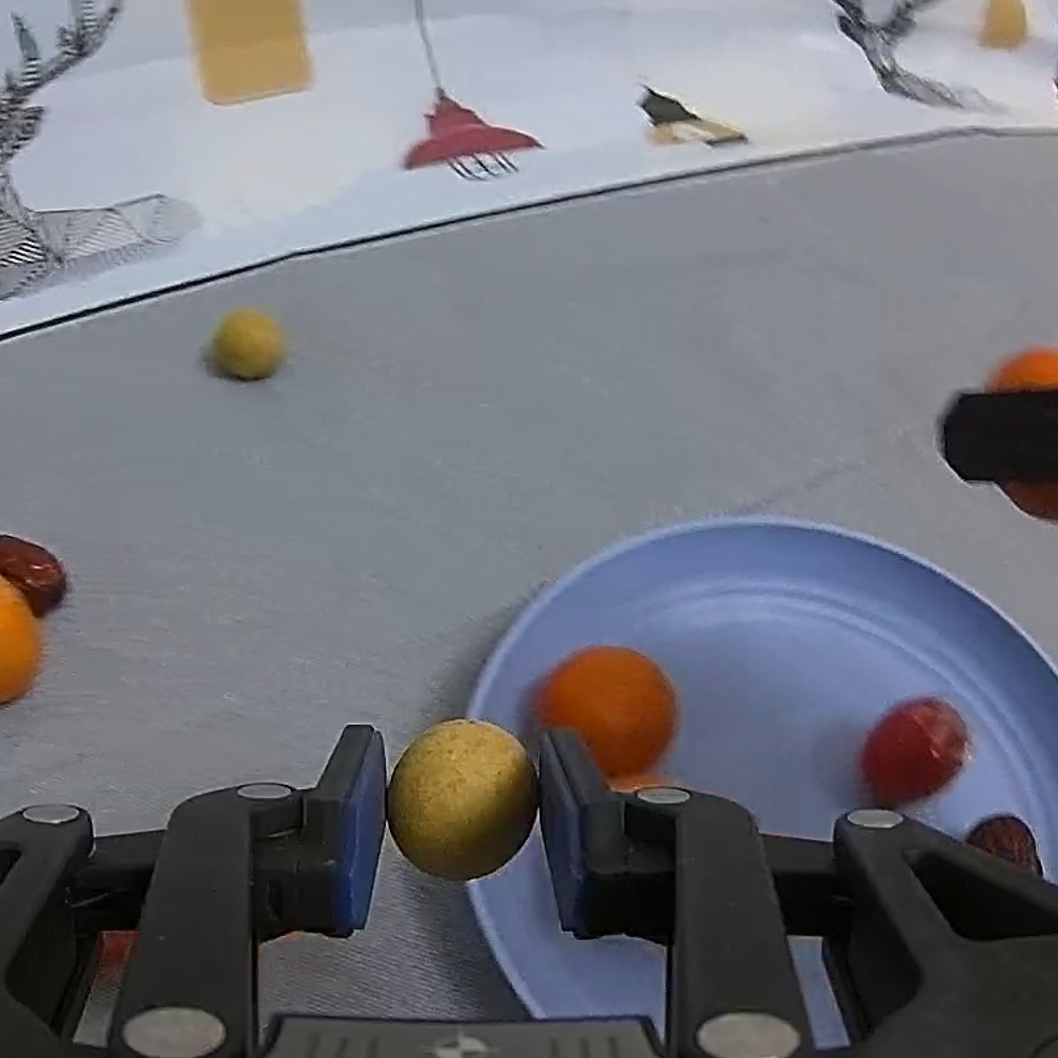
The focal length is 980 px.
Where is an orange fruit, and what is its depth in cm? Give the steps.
Pixel: (609, 695)
Endpoints: (561, 662), (663, 751)
Size in pixels = sqrt((663 - 561)^2 + (751 - 662)^2) = 135 px
Physical size ≈ 3.7 cm
Depth = focal length * physical size / size in pixels = 980 * 3.7 / 135 = 26.9 cm
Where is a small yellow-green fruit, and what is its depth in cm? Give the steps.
Pixel: (464, 796)
Endpoints: (462, 721), (462, 880)
Size in pixels = 880 - 721 = 159 px
Physical size ≈ 2.3 cm
Depth = focal length * physical size / size in pixels = 980 * 2.3 / 159 = 14.2 cm
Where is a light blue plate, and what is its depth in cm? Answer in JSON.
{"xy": [784, 630], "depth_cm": 29.7}
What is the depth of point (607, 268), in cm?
43.5
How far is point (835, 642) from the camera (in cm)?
29.6
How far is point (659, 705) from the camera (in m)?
0.254
